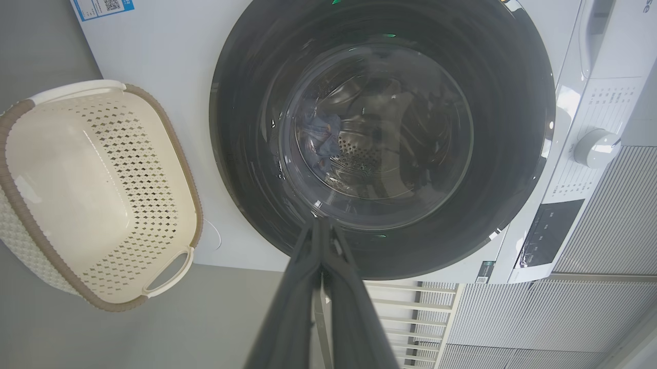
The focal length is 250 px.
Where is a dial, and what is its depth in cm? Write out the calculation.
Pixel: (595, 147)
Edges: (588, 167), (602, 129)
Apparent size = sqrt((602 - 588)^2 + (167 - 129)^2) = 40 px
True size: about 5.4 cm
Depth = focal length * true size / apparent size = 250 * 5.4 / 40 = 33.8 cm
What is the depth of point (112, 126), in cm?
39.6
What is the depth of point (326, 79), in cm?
36.5
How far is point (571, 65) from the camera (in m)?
0.29
